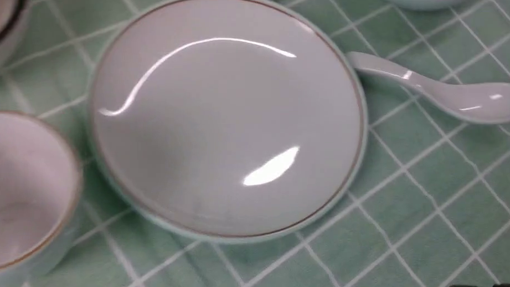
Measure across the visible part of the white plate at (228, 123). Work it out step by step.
Real span ≈ 17.7 cm
Edge pixels: (91, 117), (366, 117)
Apparent span = 366 - 91 = 275 px
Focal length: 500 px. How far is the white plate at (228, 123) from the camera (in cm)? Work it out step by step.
Distance = focal length × real span / apparent span = 500 × 17.7 / 275 = 32.2 cm
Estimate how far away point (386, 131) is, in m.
0.37
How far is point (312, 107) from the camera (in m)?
0.35
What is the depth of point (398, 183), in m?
0.36
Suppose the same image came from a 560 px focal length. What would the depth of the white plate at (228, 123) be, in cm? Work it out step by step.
Distance = focal length × real span / apparent span = 560 × 17.7 / 275 = 36.0 cm
